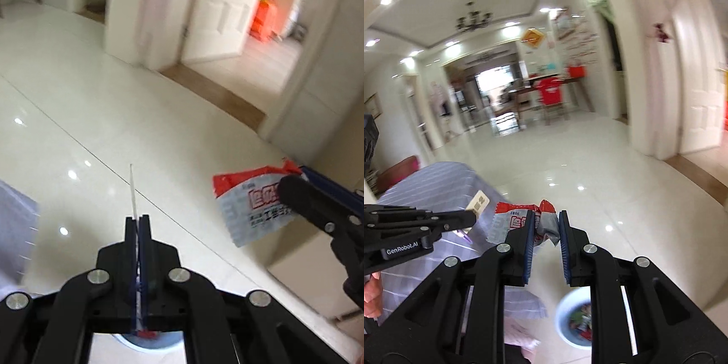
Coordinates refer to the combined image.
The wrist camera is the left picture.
Of the point at (56, 176) and the point at (86, 77), the shallower in depth is the point at (56, 176).
Depth-wise, of the point at (193, 162) and the point at (303, 9), the nearer is the point at (193, 162).
In camera coordinates, the point at (133, 5) has a depth of 49.8 in.
The camera is separated from the point at (77, 292) by 2.7 in.
